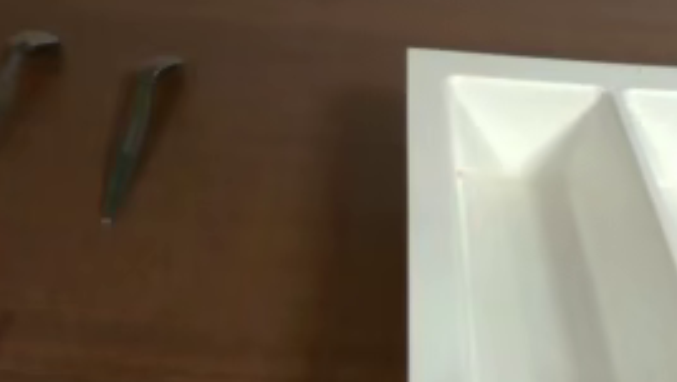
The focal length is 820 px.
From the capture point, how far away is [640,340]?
0.953ft

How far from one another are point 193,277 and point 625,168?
0.176 metres

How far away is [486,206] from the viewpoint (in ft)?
1.203

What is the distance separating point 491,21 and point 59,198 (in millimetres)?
280

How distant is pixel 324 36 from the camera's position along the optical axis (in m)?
0.478

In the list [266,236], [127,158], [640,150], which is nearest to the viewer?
[640,150]

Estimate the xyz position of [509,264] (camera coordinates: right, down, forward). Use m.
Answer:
(0.070, 0.029, 0.340)

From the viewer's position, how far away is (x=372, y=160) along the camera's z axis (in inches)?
15.36

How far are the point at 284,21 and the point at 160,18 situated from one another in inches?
2.93

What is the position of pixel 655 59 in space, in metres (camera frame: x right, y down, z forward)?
(0.187, -0.078, 0.473)

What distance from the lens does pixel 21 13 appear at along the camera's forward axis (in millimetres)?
485

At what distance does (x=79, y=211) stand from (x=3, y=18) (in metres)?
0.188

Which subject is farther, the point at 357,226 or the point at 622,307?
the point at 357,226

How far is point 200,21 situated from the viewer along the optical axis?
0.489 meters

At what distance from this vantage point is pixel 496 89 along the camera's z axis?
35.2 centimetres

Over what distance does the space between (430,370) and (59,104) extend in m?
0.266

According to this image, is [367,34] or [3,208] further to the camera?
[367,34]

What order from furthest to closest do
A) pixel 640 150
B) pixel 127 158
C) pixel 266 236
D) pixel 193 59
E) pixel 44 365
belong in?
pixel 193 59 > pixel 127 158 > pixel 266 236 > pixel 640 150 > pixel 44 365

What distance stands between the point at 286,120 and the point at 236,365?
0.493 ft

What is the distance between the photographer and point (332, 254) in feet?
1.122

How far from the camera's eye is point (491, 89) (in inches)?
13.87

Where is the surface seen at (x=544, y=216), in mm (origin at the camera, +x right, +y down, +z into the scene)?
(91, 11, 362)

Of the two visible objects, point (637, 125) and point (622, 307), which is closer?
point (622, 307)
